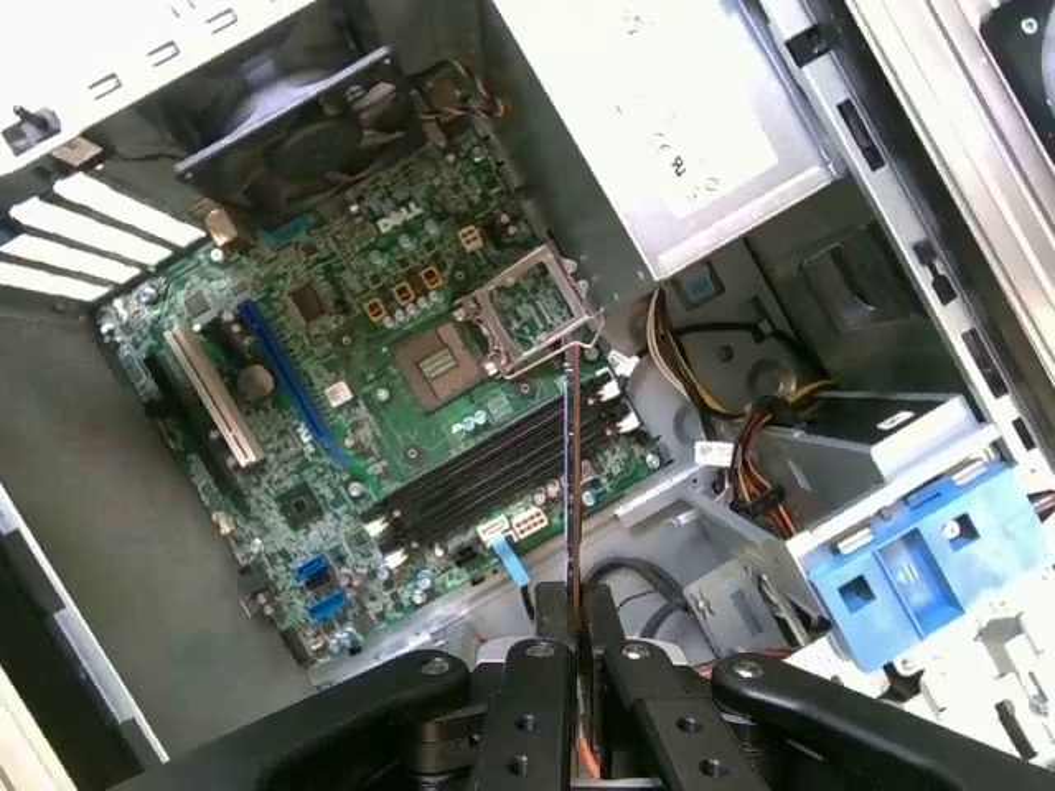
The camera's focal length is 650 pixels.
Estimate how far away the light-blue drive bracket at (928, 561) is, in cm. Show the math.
True size ≈ 4.4 cm
Edge pixels: (895, 505), (960, 616)
Size in pixels = √((960 − 895)² + (616 − 505)²) = 129 px
Depth = focal length × true size ÷ size in pixels = 650 × 4.4 ÷ 129 = 22.2 cm
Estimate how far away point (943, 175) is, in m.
0.22
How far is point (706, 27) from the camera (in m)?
0.23
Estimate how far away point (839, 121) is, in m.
0.22
